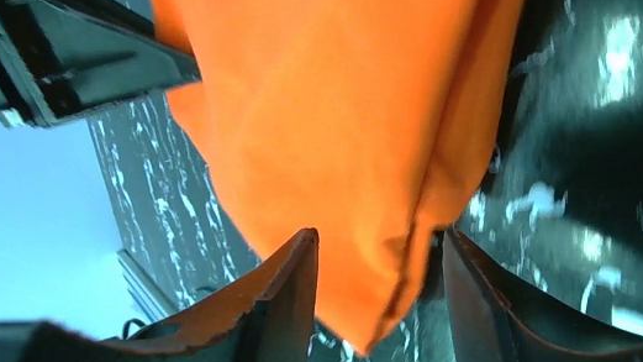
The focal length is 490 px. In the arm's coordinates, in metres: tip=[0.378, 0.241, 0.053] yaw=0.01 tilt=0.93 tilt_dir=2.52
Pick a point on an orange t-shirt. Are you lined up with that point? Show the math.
Orange t-shirt: pixel (346, 8)
Spot straight below the gripper: (425, 219)
Error right in the picture: about -0.021 m
Error up in the picture: about 0.067 m
Picture right, in the arm's axes = (cos(yaw), sin(yaw)) = (cos(0.01), sin(0.01)) = (1.000, 0.010)
Picture up, in the arm's axes = (-sin(yaw), cos(yaw)) = (-0.010, 1.000)
Move = error right * picture right + error up * picture up = -0.021 * (1.000, 0.010) + 0.067 * (-0.010, 1.000) = (-0.022, 0.067) m
New position = tip + move = (0.378, 0.241) + (-0.022, 0.067) = (0.356, 0.308) m
Length of the move = sqrt((-0.022)^2 + 0.067^2) = 0.071 m
Lined up (within 0.02 m)? 0.071 >= 0.02, so no
